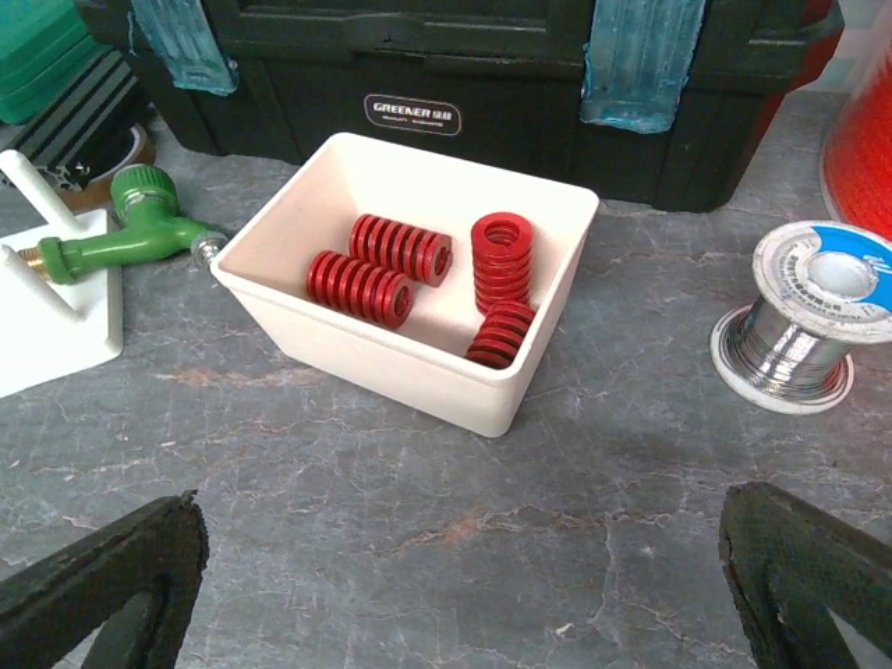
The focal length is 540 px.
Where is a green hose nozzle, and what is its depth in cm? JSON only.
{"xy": [156, 233], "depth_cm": 32.4}
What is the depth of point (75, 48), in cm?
47.6
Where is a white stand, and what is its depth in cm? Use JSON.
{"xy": [60, 331], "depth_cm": 29.8}
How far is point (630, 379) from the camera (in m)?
0.267
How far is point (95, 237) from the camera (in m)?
0.314
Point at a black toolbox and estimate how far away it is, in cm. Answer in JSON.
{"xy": [475, 80], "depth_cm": 28.8}
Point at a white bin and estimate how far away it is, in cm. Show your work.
Position in the image: (357, 174)
Edge pixels: (350, 380), (440, 155)
Size in the image = √((440 − 350)² + (380 − 155)²) = 242 px
Physical size ≈ 12.0 cm
Distance from the camera = focal length × physical size ÷ size in the image = 540 × 12.0 ÷ 242 = 26.8 cm
